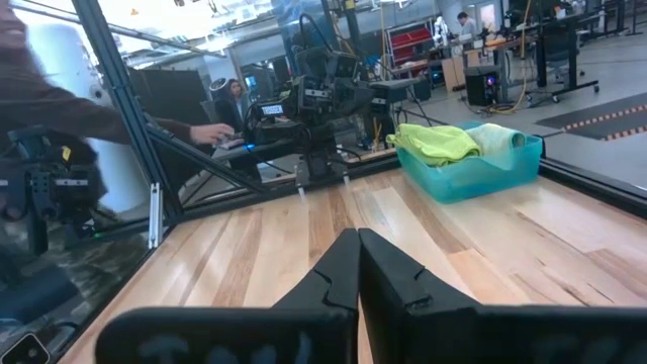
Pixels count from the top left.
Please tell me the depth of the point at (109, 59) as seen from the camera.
0.66 m
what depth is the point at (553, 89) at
4.25 m
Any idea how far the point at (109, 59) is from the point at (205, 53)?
3.95 m
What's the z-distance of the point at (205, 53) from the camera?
4.18 m
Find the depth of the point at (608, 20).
5.17 m
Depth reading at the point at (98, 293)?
0.53 m
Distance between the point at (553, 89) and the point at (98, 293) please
5.20 m
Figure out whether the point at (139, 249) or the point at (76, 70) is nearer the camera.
the point at (139, 249)
